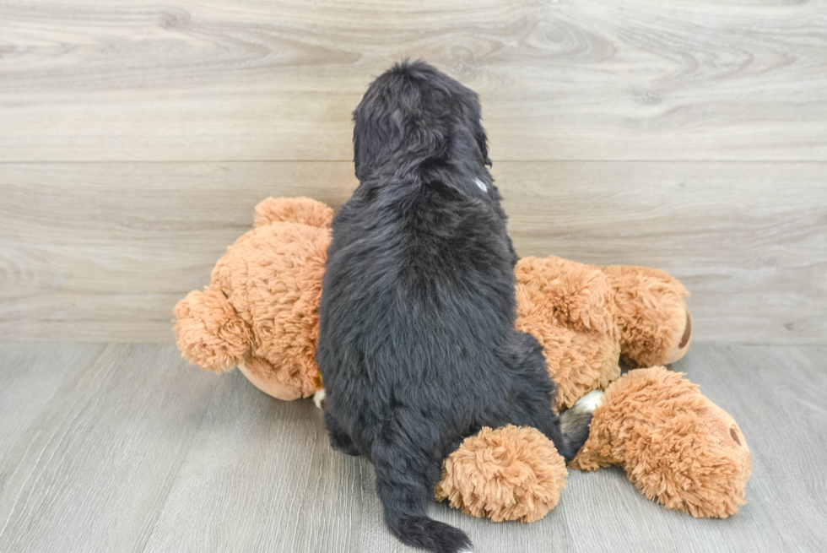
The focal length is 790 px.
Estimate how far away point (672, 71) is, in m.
0.68
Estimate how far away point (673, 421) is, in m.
0.57
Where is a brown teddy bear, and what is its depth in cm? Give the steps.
Position in the image: (550, 311)
Opposite edges: (187, 295), (744, 442)
Apparent size = √((744 − 187)² + (442 − 295)²) = 576 px
Actual size ≈ 45.0 cm
Depth = focal length × actual size ÷ apparent size = 790 × 45.0 ÷ 576 = 61.7 cm
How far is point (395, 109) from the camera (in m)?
0.57
